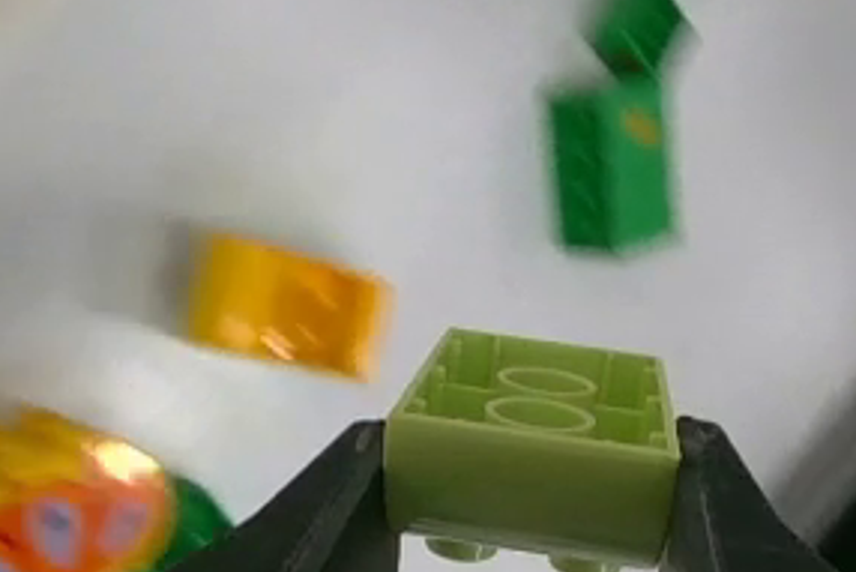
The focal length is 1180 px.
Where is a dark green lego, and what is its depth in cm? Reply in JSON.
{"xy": [603, 124], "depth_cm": 43.4}
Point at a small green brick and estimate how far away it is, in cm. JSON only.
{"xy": [639, 28], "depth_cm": 45.6}
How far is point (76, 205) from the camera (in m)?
0.319
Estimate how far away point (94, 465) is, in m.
0.299
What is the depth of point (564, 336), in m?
0.482
